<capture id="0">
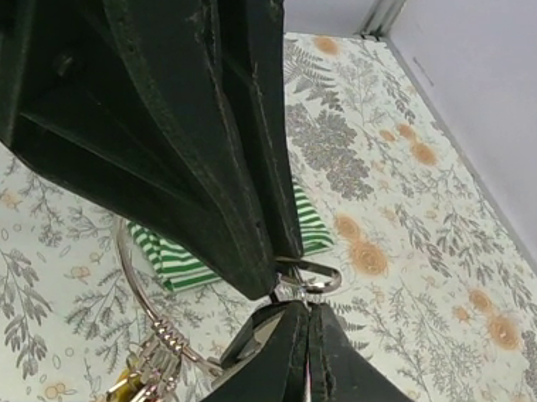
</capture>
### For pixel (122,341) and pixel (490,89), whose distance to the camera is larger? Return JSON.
{"result": "pixel (490,89)"}

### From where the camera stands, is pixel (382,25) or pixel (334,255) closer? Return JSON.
{"result": "pixel (334,255)"}

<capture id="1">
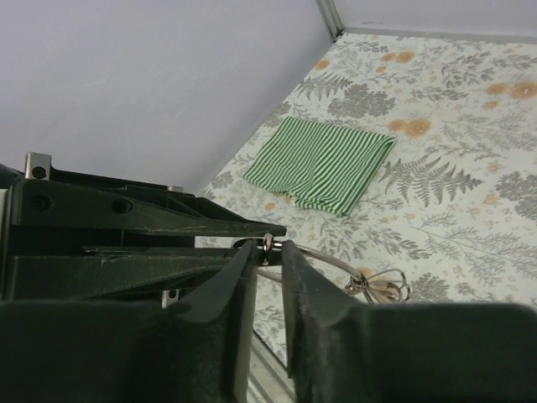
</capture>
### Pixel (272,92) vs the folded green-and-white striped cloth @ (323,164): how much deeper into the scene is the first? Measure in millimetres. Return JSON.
{"result_mm": 258}

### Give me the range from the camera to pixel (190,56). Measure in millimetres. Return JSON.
{"result_mm": 736}

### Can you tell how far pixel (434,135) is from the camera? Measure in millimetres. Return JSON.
{"result_mm": 577}

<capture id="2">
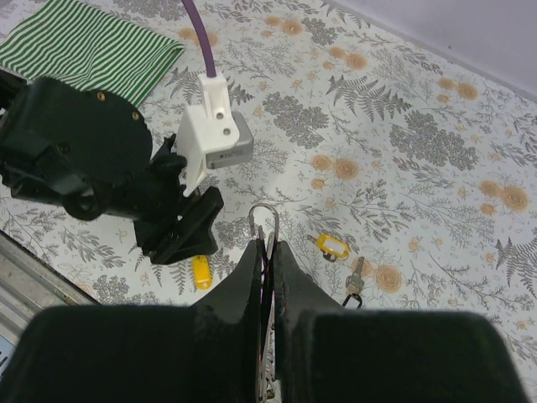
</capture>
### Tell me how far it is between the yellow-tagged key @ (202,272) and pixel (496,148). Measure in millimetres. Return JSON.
{"result_mm": 536}

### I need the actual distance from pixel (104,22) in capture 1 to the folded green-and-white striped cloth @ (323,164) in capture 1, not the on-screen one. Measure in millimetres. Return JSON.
{"result_mm": 498}

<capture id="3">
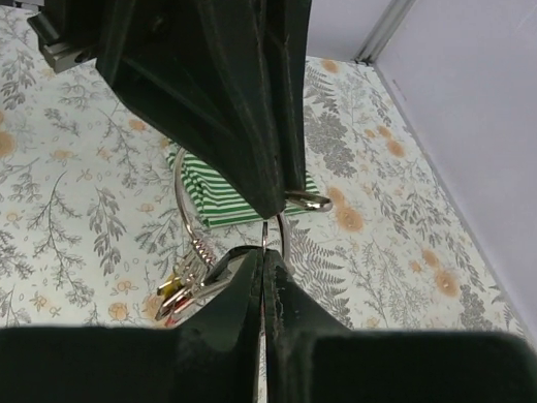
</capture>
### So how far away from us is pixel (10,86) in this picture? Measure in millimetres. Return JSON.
{"result_mm": 487}

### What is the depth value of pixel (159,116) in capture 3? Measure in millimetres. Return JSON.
{"result_mm": 154}

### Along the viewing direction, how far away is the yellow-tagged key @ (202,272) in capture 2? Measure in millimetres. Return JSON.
{"result_mm": 450}

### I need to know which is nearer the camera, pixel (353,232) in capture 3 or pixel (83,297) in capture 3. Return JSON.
{"result": "pixel (83,297) in capture 3"}

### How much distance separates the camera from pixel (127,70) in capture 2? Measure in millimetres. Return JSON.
{"result_mm": 563}

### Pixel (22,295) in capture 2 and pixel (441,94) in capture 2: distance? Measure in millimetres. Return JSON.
{"result_mm": 745}

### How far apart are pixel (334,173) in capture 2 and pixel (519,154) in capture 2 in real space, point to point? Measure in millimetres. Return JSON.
{"result_mm": 334}

